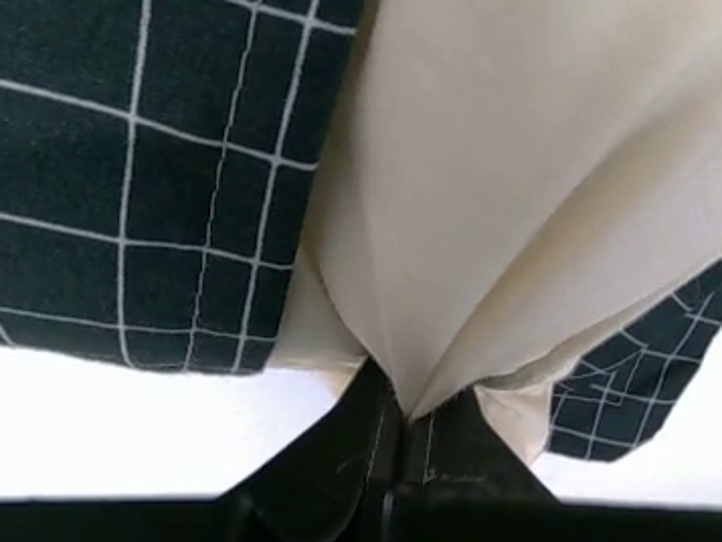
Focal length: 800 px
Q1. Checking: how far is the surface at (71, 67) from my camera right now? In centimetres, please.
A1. 13.1 cm from the camera.

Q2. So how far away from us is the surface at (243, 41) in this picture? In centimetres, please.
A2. It's about 13.0 cm away.

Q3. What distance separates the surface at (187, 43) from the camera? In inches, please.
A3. 5.1 in from the camera.

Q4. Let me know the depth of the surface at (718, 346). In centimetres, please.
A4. The surface at (718, 346) sits about 26.6 cm away.

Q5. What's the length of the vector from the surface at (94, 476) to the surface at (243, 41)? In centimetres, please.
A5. About 15.4 cm, straight-line.

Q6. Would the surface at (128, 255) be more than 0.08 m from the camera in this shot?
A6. Yes

